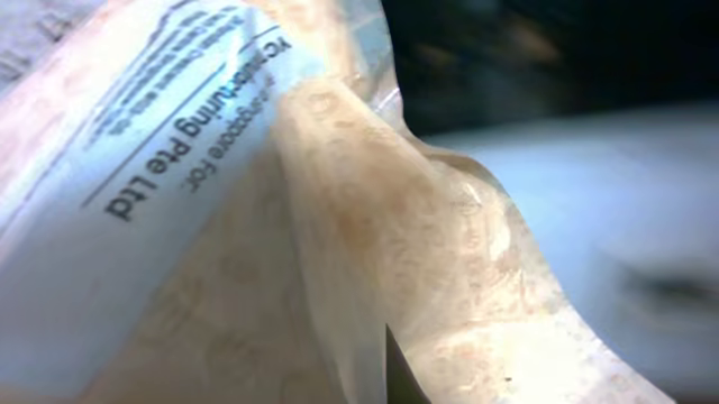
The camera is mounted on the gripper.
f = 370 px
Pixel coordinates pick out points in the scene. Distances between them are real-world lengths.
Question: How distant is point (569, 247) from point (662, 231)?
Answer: About 85 millimetres, straight-line.

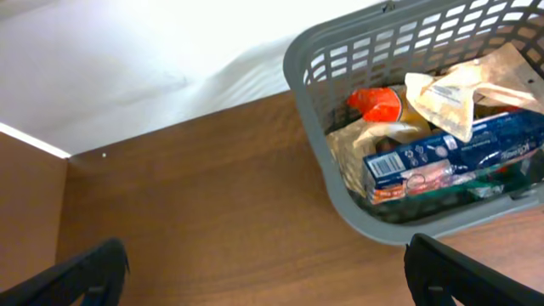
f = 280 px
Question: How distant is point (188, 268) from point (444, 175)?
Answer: About 500 millimetres, straight-line.

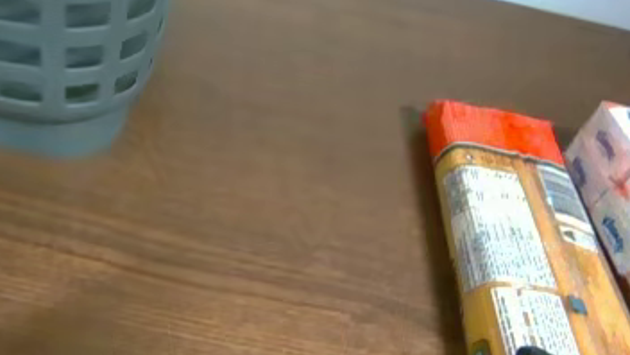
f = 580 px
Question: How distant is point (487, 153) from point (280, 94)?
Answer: About 138 millimetres, straight-line.

